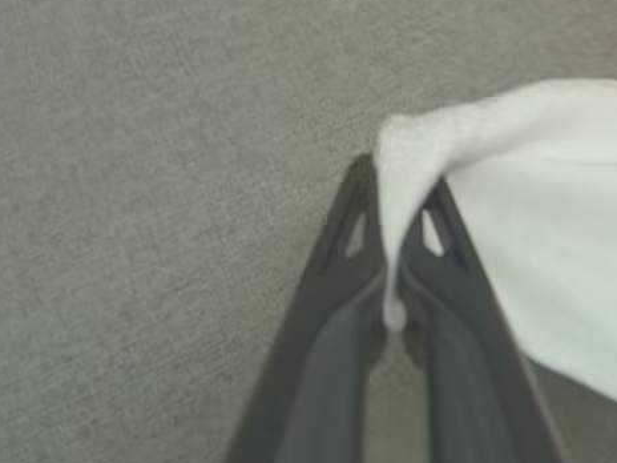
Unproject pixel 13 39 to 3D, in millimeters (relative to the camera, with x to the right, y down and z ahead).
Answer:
(-114, -74, 252)

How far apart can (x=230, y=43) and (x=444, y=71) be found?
0.08 m

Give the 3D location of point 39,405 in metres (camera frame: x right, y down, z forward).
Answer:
(-0.083, 0.053, 0.218)

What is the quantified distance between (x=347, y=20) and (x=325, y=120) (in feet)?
0.15

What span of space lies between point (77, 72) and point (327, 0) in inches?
3.94

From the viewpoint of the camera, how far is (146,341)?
221 millimetres

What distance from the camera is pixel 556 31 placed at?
246mm

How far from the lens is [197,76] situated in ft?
0.80

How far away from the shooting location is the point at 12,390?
8.63 inches

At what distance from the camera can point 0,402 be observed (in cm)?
21.9

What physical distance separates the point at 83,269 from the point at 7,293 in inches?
0.98

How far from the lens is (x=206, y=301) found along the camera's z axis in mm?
224

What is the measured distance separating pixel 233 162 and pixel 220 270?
3.9cm

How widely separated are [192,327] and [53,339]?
0.144 ft

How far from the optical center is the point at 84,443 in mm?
215

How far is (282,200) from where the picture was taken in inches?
9.10

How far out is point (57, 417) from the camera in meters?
0.22

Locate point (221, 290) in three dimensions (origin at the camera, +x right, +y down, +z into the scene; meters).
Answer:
(-0.028, 0.019, 0.224)
